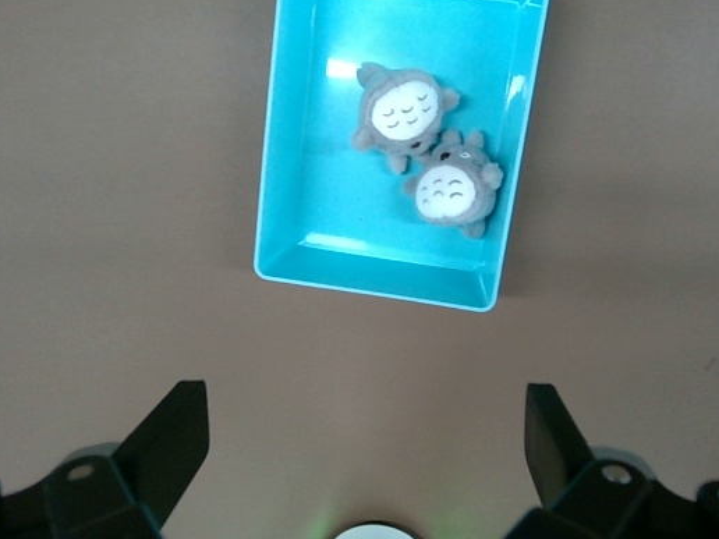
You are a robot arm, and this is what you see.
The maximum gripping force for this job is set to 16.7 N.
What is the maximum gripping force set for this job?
16.7 N

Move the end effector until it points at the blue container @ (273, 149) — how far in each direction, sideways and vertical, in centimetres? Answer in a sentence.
Correction is 11.7cm left and 9.0cm up.

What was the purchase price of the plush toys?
The price of the plush toys cannot be determined from the photograph.

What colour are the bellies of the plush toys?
White with grey markings

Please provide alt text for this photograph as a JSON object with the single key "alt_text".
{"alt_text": "Two grey plush toys in a blue tray on a brownish surface, with black gripper fingers at the lower corners."}

